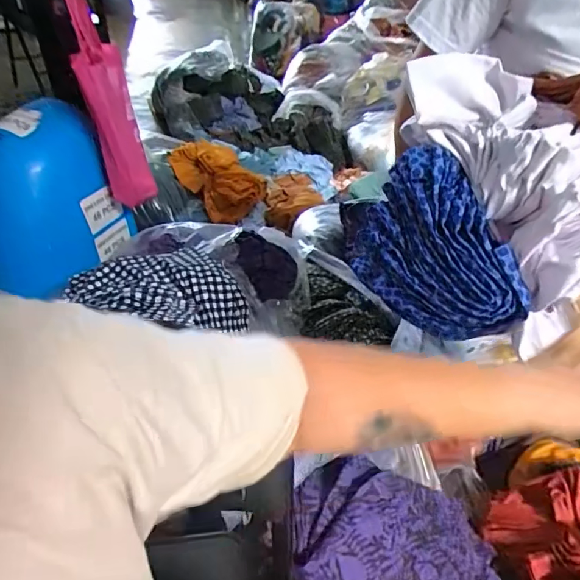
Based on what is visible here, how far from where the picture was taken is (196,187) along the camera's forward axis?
5.844 ft

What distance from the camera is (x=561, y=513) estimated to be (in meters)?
0.881

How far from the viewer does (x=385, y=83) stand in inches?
98.99

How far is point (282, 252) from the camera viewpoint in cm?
126.3

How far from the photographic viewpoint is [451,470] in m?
1.069

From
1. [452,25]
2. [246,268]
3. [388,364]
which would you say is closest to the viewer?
[388,364]

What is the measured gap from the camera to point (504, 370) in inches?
15.14

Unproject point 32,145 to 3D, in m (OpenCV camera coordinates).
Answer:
(-0.737, -0.414, 1.341)

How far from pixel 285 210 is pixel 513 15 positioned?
1.166 m

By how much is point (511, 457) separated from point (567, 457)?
131 millimetres

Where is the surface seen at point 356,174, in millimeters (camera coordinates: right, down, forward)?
(282, -489, 1982)

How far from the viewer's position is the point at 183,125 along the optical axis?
8.363 feet

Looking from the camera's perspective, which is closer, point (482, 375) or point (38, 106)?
point (482, 375)

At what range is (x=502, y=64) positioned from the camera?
0.613 meters

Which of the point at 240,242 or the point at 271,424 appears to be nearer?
the point at 271,424

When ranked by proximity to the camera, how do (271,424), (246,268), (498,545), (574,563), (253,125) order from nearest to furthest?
(271,424) → (574,563) → (498,545) → (246,268) → (253,125)

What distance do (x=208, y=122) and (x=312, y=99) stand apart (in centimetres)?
62.7

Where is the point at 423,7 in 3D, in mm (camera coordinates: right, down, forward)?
(177, -375, 621)

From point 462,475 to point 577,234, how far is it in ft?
2.476

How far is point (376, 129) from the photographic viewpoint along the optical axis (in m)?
2.302

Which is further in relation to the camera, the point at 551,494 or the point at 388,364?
the point at 551,494

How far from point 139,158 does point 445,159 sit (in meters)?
1.031

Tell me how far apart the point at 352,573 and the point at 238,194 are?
132.4 cm
